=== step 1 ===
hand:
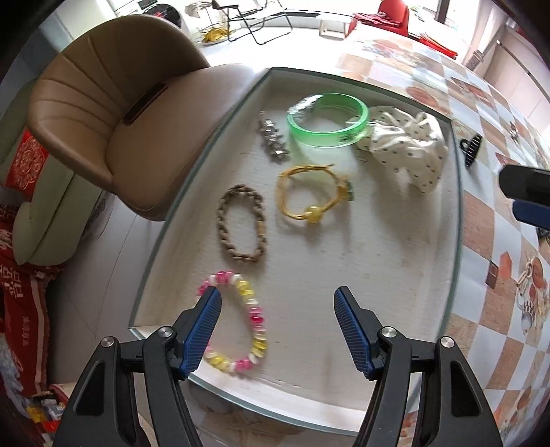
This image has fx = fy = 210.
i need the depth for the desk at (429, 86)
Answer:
Roughly 200 millimetres.
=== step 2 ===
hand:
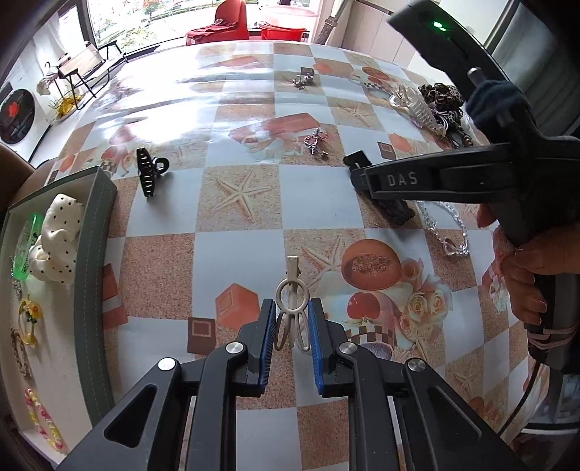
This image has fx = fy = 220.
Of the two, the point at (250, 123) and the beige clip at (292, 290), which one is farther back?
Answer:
The point at (250, 123).
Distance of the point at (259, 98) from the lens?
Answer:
Roughly 221 millimetres.
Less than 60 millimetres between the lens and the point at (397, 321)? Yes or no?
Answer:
No.
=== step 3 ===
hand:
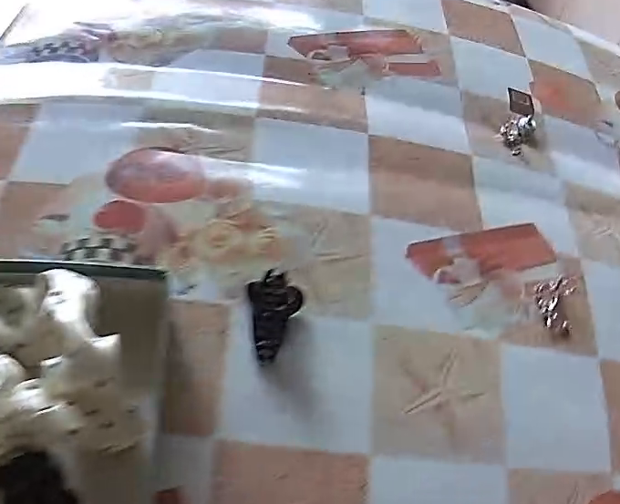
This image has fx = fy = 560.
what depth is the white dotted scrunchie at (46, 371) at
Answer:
Roughly 184 millimetres.
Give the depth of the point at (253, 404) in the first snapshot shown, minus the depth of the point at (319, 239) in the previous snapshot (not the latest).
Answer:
-63 millimetres.
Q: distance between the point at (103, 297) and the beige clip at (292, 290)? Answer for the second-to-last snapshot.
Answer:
Roughly 151 millimetres.
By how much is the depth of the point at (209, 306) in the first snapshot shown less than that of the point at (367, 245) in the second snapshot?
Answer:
75 millimetres.
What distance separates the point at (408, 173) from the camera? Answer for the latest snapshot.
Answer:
Roughly 324 millimetres.
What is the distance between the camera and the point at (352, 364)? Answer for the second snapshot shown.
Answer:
Roughly 68 millimetres.
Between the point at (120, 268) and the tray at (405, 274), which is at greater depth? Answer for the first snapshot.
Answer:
The point at (120, 268).
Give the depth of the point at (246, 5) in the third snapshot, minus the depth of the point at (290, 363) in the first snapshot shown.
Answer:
256 millimetres.
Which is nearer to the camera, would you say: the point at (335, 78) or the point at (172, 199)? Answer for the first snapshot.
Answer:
The point at (335, 78).
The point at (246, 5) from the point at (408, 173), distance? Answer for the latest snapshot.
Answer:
Roughly 183 millimetres.
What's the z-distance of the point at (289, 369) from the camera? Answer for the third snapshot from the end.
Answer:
Roughly 133 millimetres.
